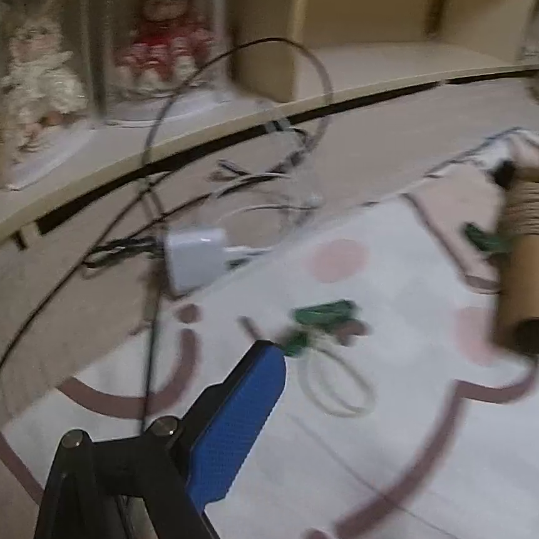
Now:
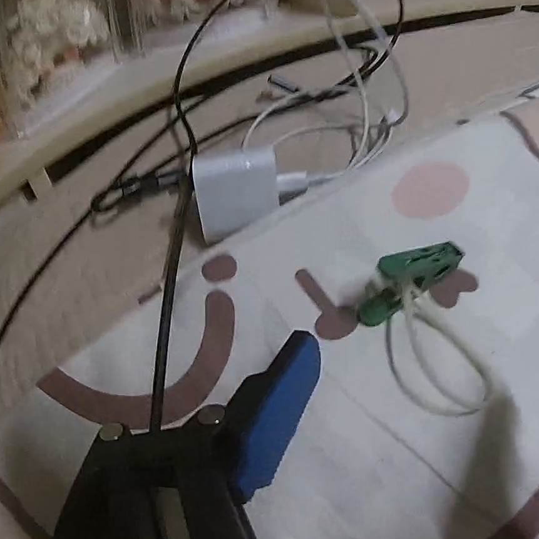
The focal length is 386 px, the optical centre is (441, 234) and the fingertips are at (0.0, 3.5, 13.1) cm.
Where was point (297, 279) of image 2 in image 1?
[240, 323]
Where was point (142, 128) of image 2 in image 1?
[117, 195]
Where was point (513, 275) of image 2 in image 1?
[398, 324]
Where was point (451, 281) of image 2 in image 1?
[349, 327]
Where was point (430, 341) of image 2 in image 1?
[331, 367]
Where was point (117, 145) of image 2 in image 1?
[96, 208]
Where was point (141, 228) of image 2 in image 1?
[123, 281]
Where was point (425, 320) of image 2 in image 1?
[327, 353]
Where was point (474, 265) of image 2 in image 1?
[368, 316]
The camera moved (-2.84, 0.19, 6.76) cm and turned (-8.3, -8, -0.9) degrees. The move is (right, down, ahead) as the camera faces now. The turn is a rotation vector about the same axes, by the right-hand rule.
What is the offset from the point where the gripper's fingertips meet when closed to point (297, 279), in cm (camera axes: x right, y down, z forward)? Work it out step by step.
Same point in image 1: (240, 323)
Lens distortion: too large to triangulate
Depth ≈ 13.9 cm
Right of the camera ≈ -5.5 cm
Down from the camera ≈ 1.7 cm
Offset = (right, down, depth) - fingertips = (-5.5, 1.7, 13.9) - (0.0, 3.5, 13.1) = (-5.5, -1.8, 0.8) cm
Is that point where the fingertips would close? no
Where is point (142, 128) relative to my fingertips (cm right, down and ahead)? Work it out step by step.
Same point in image 1: (117, 195)
Lens distortion: too large to triangulate
Depth ≈ 21.9 cm
Right of the camera ≈ -22.8 cm
Down from the camera ≈ -8.1 cm
Offset = (right, down, depth) - fingertips = (-22.8, -8.1, 21.9) - (0.0, 3.5, 13.1) = (-22.8, -11.6, 8.8) cm
Is that point where the fingertips would close? no
